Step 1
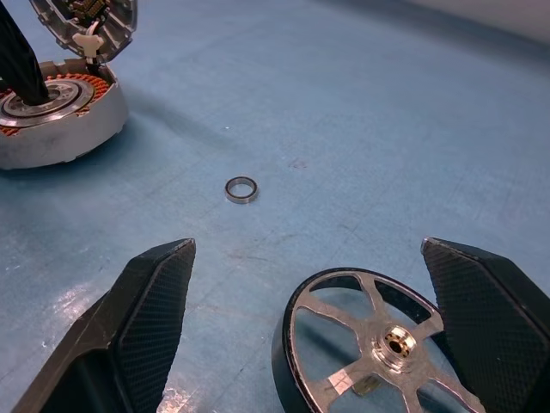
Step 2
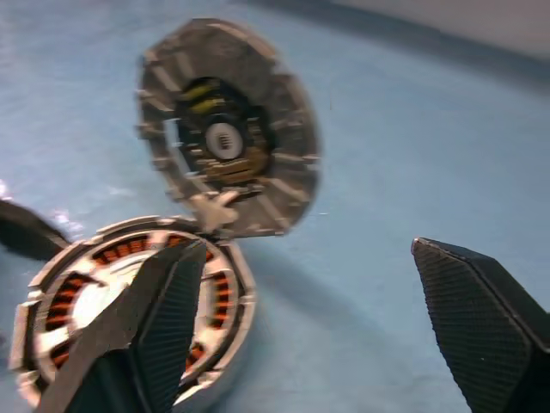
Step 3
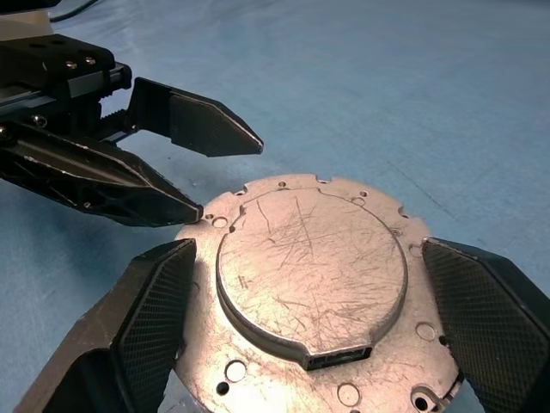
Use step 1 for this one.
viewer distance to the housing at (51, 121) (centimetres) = 21.2
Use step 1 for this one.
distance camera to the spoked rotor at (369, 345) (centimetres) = 13.4
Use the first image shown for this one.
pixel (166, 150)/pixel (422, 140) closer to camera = pixel (166, 150)
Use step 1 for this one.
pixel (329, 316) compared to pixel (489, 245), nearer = pixel (329, 316)
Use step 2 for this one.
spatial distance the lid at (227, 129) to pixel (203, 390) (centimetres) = 10.5
